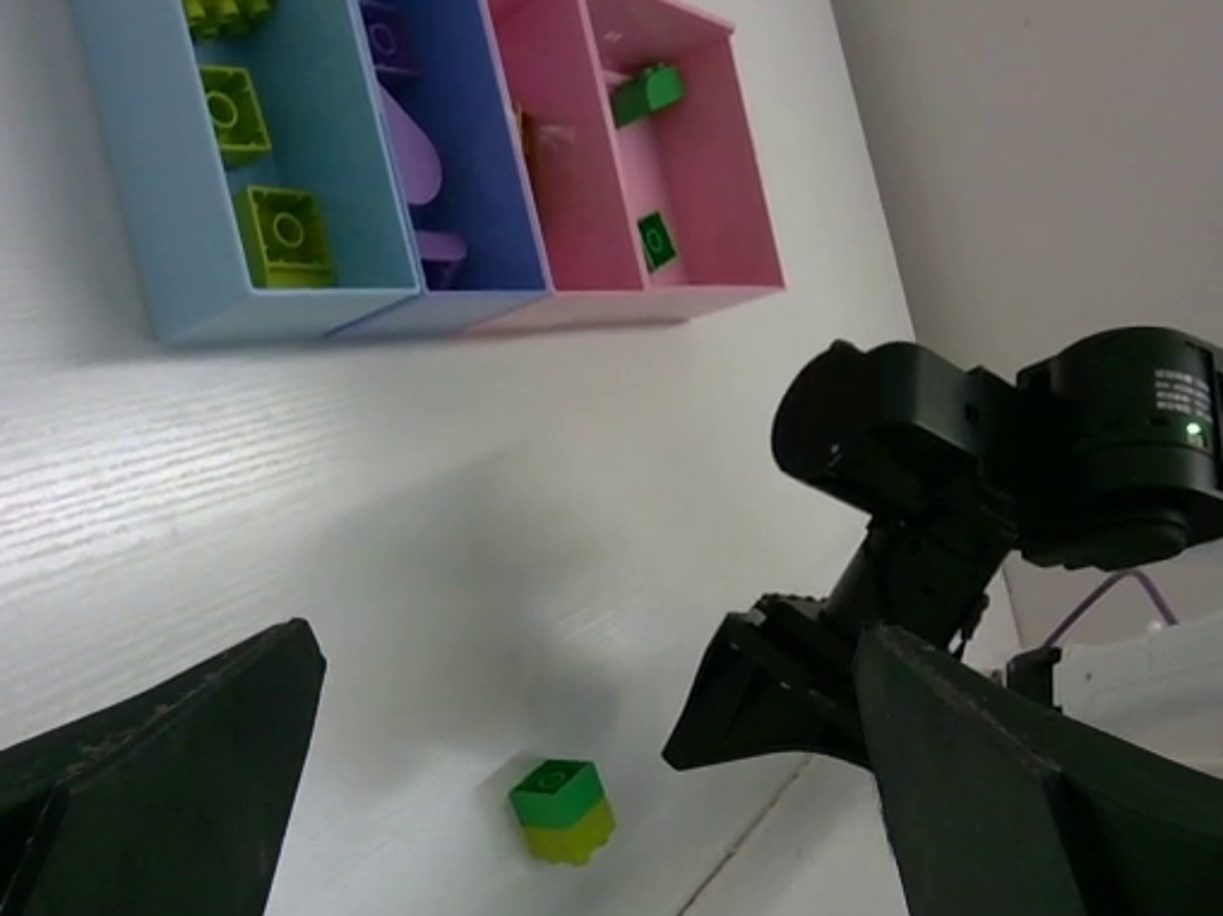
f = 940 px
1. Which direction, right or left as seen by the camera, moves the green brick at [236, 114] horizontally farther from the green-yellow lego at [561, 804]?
left
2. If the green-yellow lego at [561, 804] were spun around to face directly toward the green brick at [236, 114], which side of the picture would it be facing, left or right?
left
